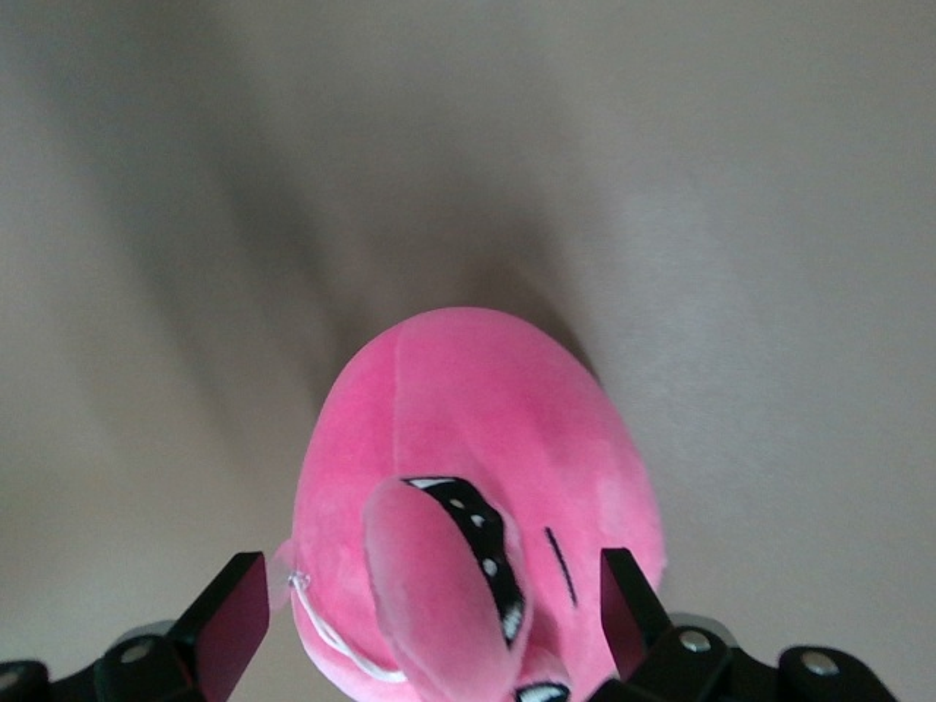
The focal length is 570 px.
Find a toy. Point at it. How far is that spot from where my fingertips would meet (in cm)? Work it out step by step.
Where the fingertips would meet: at (434, 559), depth ~ 16.4 cm
Toy: at (473, 471), depth ~ 18.3 cm
Ahead = object depth - fingertip depth = 18.3 - 16.4 = 1.9 cm
Right of the fingertips ~ 1.1 cm
Down from the fingertips ~ -2.2 cm
Straight-line distance = sqrt(ahead**2 + right**2 + down**2) = sqrt(1.9**2 + 1.1**2 + (-2.2)**2) = 3.1 cm
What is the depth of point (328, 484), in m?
0.196
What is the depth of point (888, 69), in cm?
25.0
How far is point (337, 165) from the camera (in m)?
0.304
